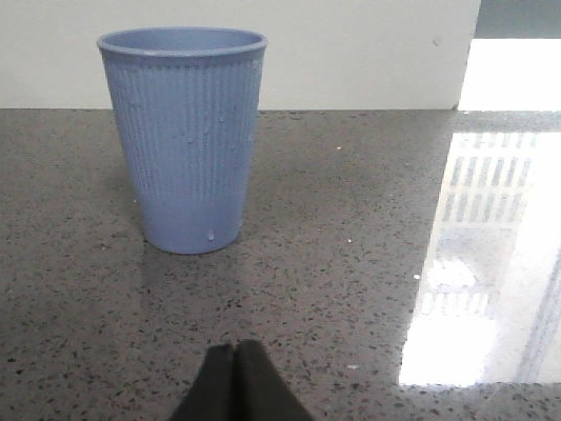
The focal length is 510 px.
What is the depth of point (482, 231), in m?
0.308
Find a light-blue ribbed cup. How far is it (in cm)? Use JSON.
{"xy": [183, 137], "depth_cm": 23.9}
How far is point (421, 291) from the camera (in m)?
0.254
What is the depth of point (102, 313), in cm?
23.6
